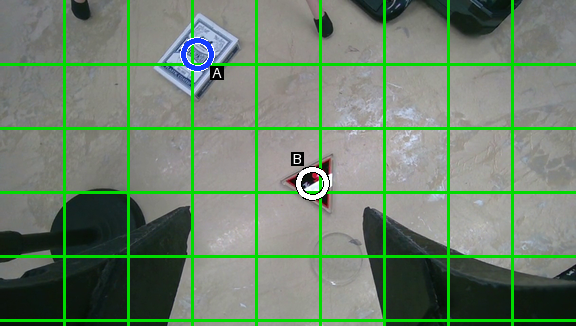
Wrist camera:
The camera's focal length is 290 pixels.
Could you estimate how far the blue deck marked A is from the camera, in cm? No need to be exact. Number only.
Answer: 36
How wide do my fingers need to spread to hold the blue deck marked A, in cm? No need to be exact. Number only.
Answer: 9
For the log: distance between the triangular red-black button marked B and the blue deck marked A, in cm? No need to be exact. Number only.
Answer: 21
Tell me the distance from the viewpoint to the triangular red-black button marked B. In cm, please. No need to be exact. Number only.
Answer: 34
